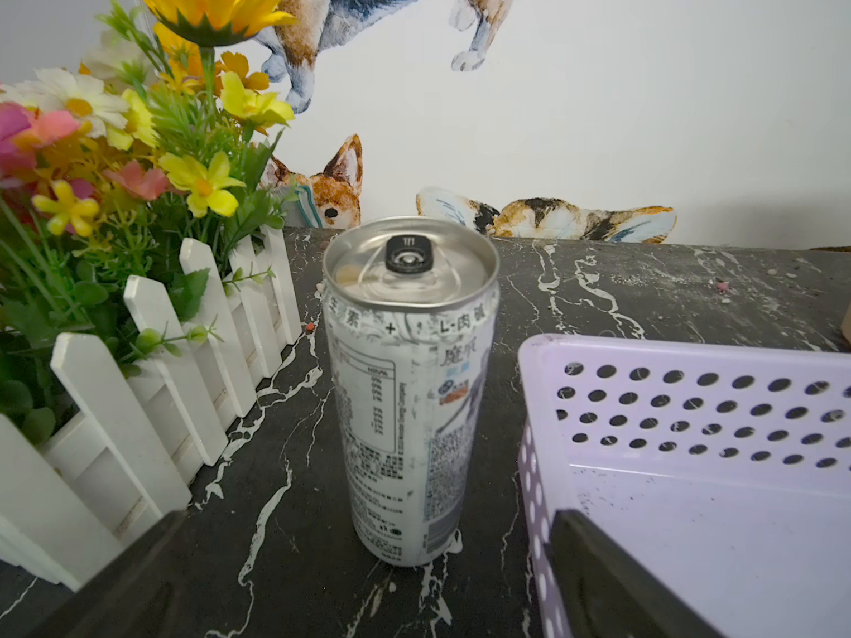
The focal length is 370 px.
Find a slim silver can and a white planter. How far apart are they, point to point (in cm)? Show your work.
Slim silver can: pixel (412, 290), depth: about 10.6 cm
White planter: pixel (54, 506), depth: about 13.8 cm
Offset across the image: about 14.8 cm
Depth offset = 13.8 - 10.6 = 3.2 cm
Distance = sqrt(offset across the image^2 + depth offset^2) = sqrt(14.8^2 + 3.2^2) = 15.1 cm
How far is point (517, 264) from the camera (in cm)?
39.8
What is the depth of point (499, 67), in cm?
38.0
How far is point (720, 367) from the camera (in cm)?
17.0
